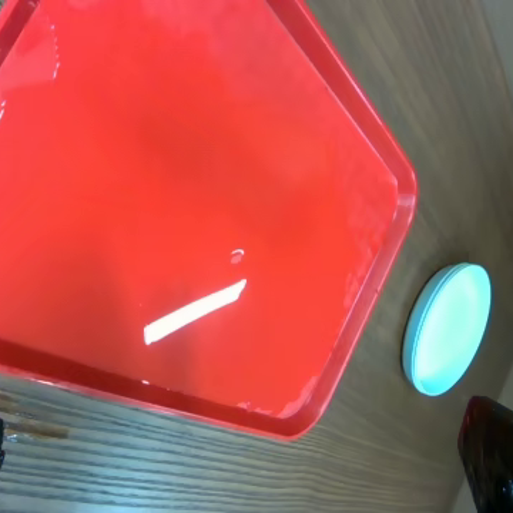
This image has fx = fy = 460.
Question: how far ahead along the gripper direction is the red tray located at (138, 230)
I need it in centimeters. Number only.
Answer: 20.4

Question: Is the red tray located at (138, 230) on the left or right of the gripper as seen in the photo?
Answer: left

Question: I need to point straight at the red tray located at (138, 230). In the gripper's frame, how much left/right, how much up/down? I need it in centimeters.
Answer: left: 5.8 and down: 4.3

